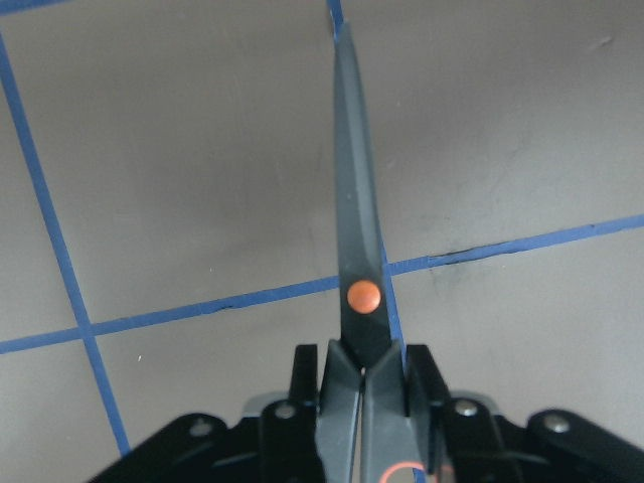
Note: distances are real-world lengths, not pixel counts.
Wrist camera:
direct distance the spot at (x=578, y=127)–the spot at (x=467, y=108) ... 4 inches
est. distance the spot at (x=537, y=434) to the spot at (x=154, y=243) ... 12 inches
farther of the spot at (x=139, y=279) and the spot at (x=537, y=434) ... The spot at (x=139, y=279)
sensor-to-spot at (x=578, y=127) distance ... 14 inches
lens-to-spot at (x=291, y=273) distance ... 14 inches
